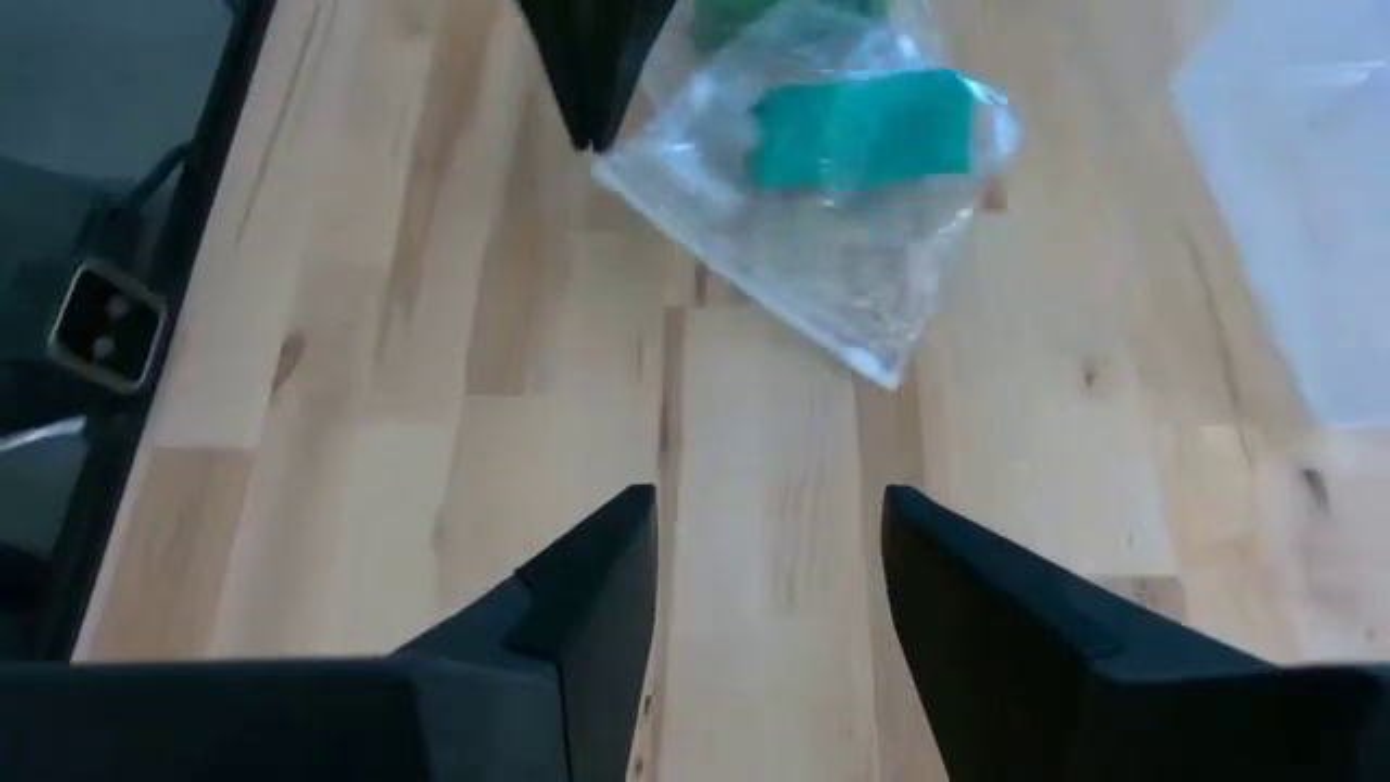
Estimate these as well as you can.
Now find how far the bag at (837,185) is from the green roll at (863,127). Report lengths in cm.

3.5 cm

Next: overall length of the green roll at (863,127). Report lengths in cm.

10.9 cm

